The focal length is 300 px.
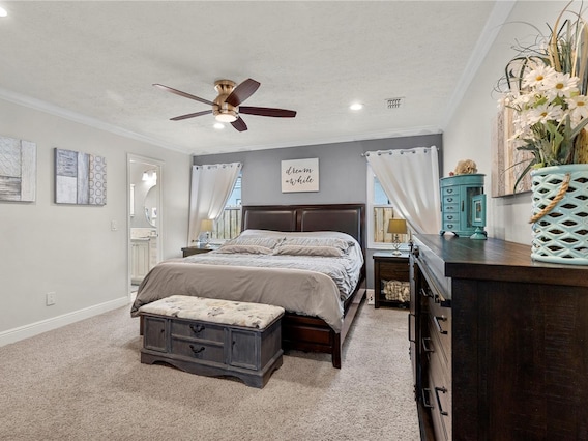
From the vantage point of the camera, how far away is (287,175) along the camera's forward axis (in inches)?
195

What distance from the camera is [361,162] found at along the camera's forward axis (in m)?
4.61

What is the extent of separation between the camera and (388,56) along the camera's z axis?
2354 mm

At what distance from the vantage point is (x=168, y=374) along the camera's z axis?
90.7 inches

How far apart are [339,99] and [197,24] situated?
5.50 feet

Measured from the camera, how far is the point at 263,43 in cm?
214

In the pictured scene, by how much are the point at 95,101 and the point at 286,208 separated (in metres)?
2.85

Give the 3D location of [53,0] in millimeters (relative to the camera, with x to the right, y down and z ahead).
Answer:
(-1373, -1253, 1673)

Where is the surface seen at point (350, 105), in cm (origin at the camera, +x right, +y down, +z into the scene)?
(61, -126, 333)

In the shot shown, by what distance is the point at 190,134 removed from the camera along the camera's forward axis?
440 centimetres

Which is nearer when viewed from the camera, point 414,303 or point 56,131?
point 414,303

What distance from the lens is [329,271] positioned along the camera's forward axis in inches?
107

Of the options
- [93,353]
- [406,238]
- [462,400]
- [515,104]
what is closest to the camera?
[462,400]

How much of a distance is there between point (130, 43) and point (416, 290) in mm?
2514

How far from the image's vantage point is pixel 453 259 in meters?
0.86

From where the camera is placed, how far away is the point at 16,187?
2.90 m

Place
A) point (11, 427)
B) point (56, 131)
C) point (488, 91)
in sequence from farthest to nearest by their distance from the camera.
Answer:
point (56, 131)
point (488, 91)
point (11, 427)

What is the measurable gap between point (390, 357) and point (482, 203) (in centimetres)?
158

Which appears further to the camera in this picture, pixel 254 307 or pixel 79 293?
pixel 79 293

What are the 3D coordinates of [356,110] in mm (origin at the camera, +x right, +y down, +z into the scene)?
(708, -1254, 3491)

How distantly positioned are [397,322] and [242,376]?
6.69ft

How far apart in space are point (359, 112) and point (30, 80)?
326 centimetres

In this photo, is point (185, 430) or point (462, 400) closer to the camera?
point (462, 400)
